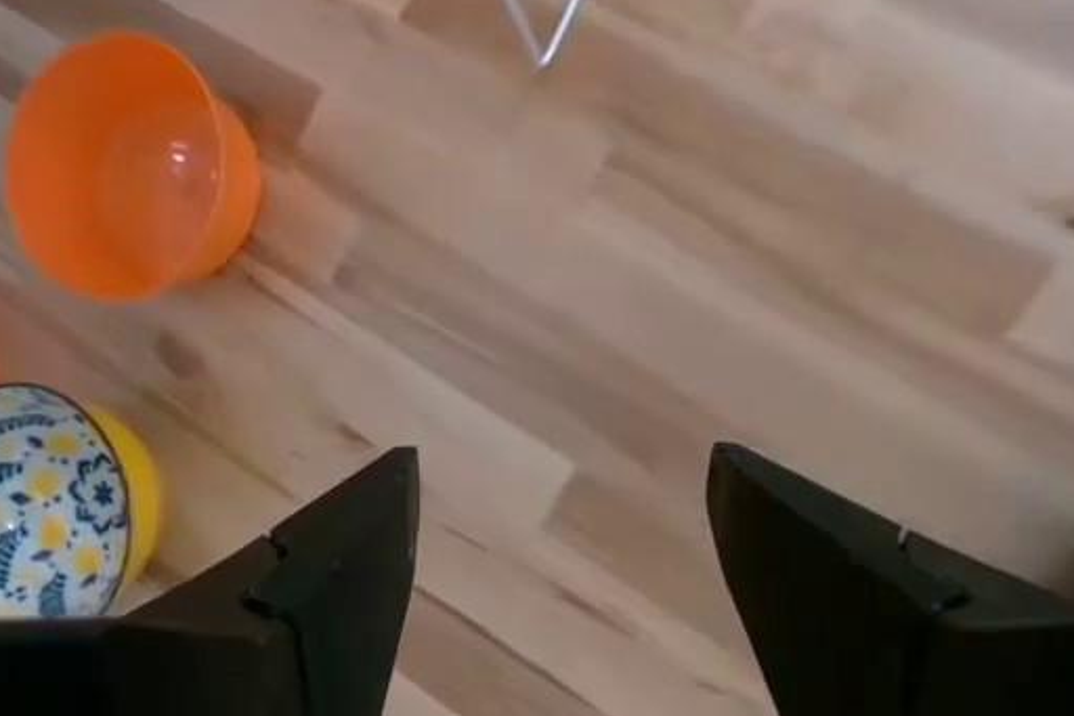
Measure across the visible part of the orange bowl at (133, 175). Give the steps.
Real span ≈ 11.4 cm
Opposite edges: (29, 256), (213, 97)
Apparent span = √((213 − 29)² + (256 − 97)²) = 243 px
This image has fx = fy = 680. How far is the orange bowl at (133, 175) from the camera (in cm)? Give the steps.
Distance = focal length × real span ÷ apparent span = 680 × 11.4 ÷ 243 = 31.9 cm
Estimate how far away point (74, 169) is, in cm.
34.0
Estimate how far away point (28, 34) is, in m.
0.37
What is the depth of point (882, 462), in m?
0.27
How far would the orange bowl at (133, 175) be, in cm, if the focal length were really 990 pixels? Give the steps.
Distance = focal length × real span ÷ apparent span = 990 × 11.4 ÷ 243 = 46.4 cm
